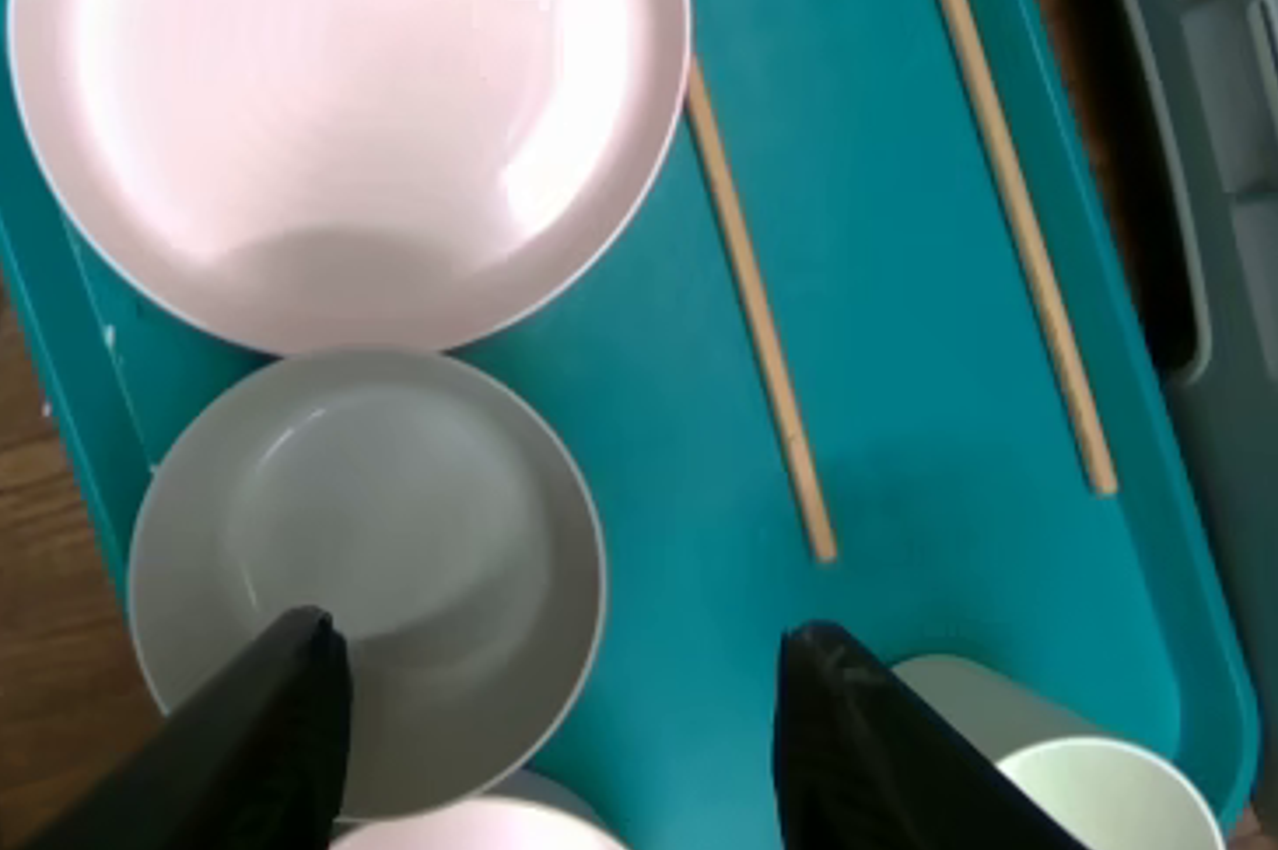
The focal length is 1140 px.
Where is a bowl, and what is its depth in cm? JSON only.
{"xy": [365, 494], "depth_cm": 33.0}
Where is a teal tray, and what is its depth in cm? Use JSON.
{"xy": [1027, 575], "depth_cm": 34.7}
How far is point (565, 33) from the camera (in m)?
0.33
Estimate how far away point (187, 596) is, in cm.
30.3
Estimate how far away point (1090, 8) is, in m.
0.35
